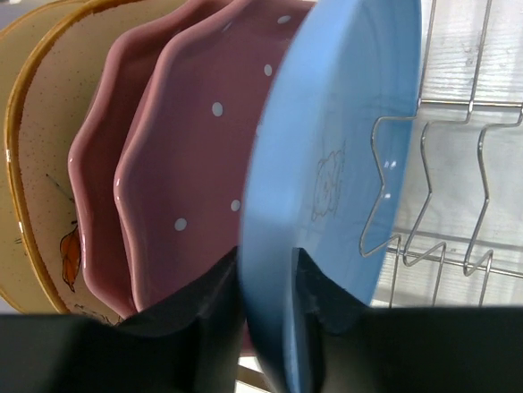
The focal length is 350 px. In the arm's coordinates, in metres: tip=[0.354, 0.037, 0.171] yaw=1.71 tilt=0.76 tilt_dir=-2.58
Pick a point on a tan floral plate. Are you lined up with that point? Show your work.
Tan floral plate: pixel (40, 172)
Going straight down, the gripper lands at: (344, 199)
Gap right in the image: about -0.085 m
Gap up in the image: about 0.034 m
Image right, in the arm's axes = (cos(yaw), sin(yaw)) = (cos(1.71), sin(1.71)) = (-0.139, 0.990)
Image up, in the arm's axes = (-sin(yaw), cos(yaw)) = (-0.990, -0.139)
Move = gap right * image right + gap up * image up = -0.085 * (-0.139, 0.990) + 0.034 * (-0.990, -0.139) = (-0.022, -0.089) m
New position = tip + move = (0.354, 0.037) + (-0.022, -0.089) = (0.332, -0.052) m
Length of the move = sqrt((-0.022)^2 + (-0.089)^2) = 0.092 m
Lined up (within 0.02 m)? 0.092 >= 0.02, so no
